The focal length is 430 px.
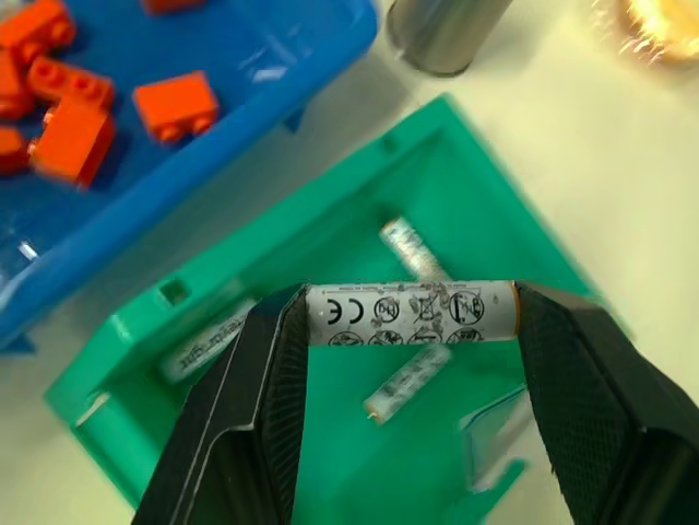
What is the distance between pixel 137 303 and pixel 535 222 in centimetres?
15.2

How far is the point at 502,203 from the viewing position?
0.579 feet

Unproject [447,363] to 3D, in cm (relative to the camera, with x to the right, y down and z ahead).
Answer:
(5.0, 5.0, 21.1)

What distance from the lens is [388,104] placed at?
248 millimetres

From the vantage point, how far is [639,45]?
0.314 meters

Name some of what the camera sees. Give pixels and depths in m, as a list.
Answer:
- battery [409, 313]: 0.097 m

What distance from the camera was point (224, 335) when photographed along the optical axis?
0.612ft

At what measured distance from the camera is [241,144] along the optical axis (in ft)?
0.530

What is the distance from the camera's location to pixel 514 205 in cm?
17.6

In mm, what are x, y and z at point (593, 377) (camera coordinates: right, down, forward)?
(37, 18, 64)

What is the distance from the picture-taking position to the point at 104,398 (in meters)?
0.129

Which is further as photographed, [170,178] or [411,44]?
[411,44]

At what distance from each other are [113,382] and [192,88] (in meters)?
0.136

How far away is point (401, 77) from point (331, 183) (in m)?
0.135

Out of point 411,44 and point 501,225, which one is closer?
point 501,225

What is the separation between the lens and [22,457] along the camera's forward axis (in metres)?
0.158

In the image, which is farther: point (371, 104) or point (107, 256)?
point (371, 104)

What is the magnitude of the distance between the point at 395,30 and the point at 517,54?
3.79 inches
